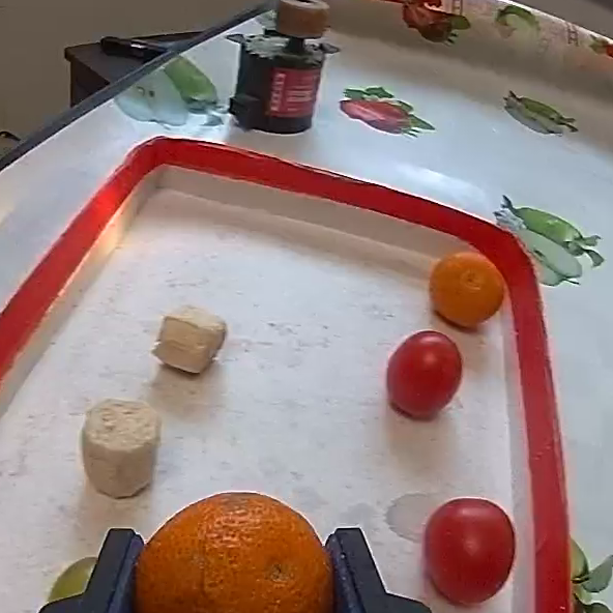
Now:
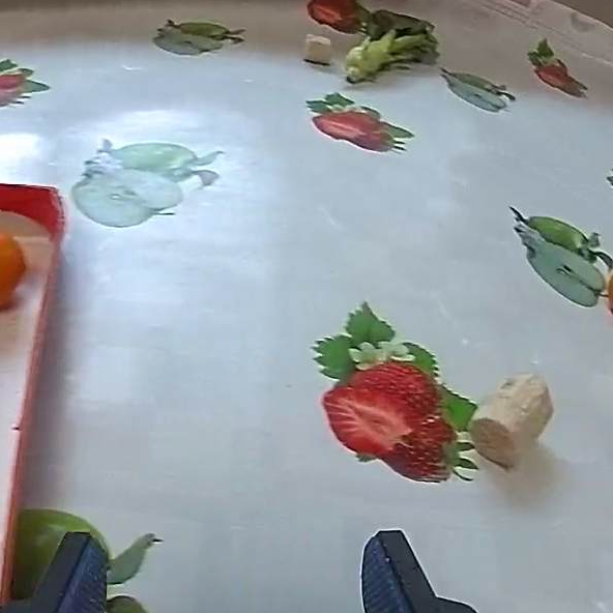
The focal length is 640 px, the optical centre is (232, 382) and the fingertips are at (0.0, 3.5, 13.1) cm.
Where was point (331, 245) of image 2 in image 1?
out of view
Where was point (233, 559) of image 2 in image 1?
out of view
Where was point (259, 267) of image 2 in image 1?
out of view
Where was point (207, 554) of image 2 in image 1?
out of view
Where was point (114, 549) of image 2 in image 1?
[590, 563]
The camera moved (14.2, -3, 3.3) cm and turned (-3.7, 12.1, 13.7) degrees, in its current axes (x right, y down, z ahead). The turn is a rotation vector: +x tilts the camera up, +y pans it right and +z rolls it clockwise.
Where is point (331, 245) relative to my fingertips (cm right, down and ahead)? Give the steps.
Same point in image 1: out of view, so can't triangulate
Depth by eye ≈ 33.1 cm
Right of the camera ≈ 5.3 cm
Down from the camera ≈ -7.2 cm
From the fingertips = (right, down, depth) - fingertips = (5.3, -7.2, 33.1) - (0.0, 3.5, 13.1) = (5.3, -10.7, 20.0) cm
Between the fingers? no
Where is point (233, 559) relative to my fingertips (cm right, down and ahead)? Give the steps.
Same point in image 1: out of view, so can't triangulate
Depth by eye ≈ 21.2 cm
Right of the camera ≈ 0.1 cm
Down from the camera ≈ 6.0 cm
From the fingertips = (right, down, depth) - fingertips = (0.1, 6.0, 21.2) - (0.0, 3.5, 13.1) = (0.1, 2.5, 8.1) cm
Between the fingers? no
